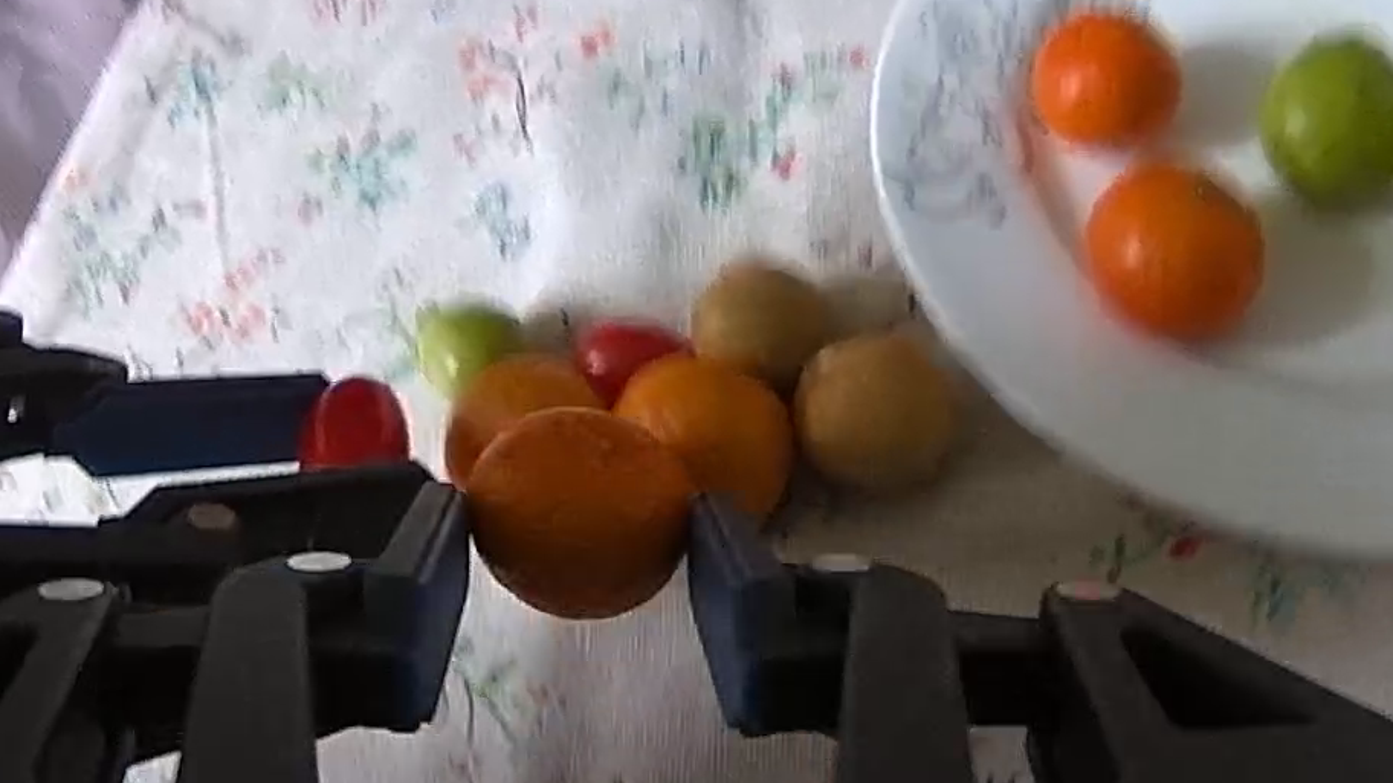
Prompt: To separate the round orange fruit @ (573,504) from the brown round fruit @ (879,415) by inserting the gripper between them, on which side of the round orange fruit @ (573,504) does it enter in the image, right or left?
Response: right

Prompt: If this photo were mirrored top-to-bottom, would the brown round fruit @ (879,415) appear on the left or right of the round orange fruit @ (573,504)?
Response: right

